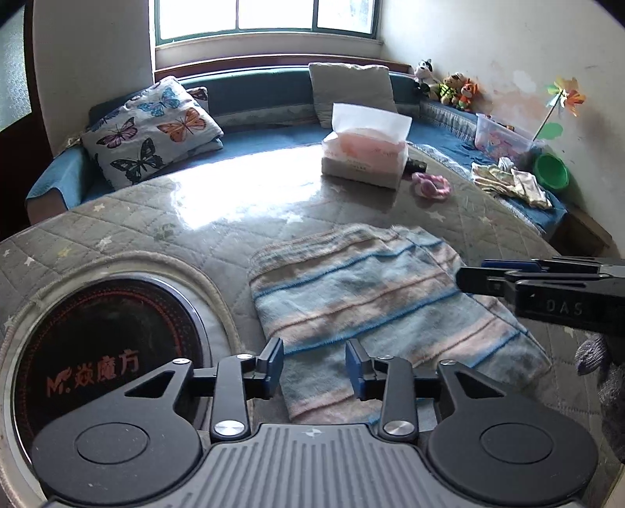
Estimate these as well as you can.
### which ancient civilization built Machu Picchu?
the Inca

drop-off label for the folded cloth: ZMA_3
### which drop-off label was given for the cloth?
The cloth's drop-off label is ZMA_3.

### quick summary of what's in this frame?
A black gripper is over a round table with a striped cloth, a tissue pack and a dark round cooktop, with a blue sofa, cushions and plush toys behind.

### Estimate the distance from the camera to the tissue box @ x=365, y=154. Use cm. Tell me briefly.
Estimated at 38.7 centimeters.

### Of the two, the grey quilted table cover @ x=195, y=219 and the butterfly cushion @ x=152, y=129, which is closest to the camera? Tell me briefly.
The grey quilted table cover is in front.

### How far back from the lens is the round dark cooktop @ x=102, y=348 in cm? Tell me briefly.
Its depth is about 20.3 centimeters.

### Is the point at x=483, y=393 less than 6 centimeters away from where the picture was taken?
No.

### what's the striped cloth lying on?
It's on a table with a grey quilted cover.

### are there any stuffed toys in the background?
yes, a few by the wall

